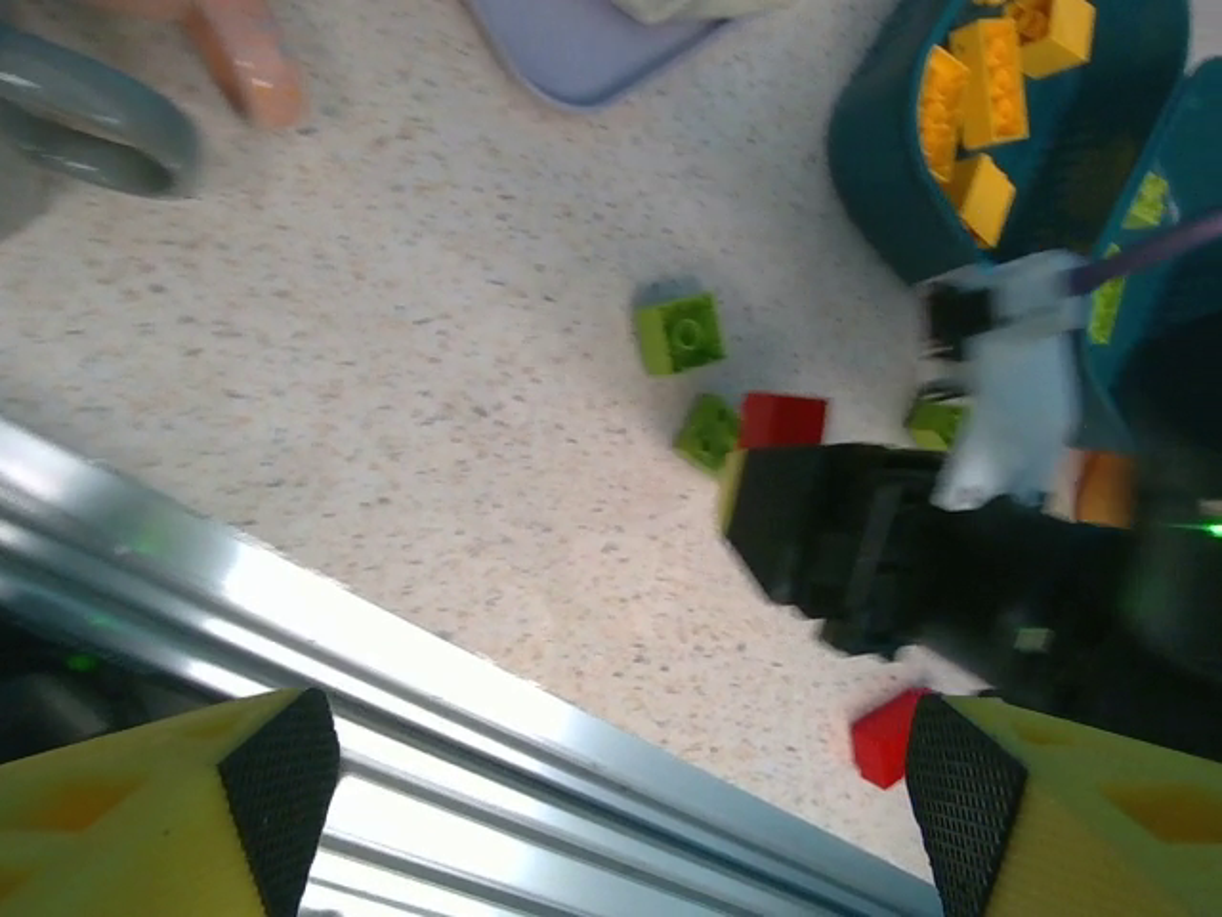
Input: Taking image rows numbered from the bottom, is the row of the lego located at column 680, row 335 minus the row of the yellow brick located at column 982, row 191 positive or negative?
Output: Negative
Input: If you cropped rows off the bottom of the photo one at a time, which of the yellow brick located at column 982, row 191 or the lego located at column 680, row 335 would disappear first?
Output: The lego
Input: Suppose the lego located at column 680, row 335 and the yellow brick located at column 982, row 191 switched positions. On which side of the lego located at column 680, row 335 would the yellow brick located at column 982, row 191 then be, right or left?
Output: Left
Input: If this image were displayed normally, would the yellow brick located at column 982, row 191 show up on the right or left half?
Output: Right
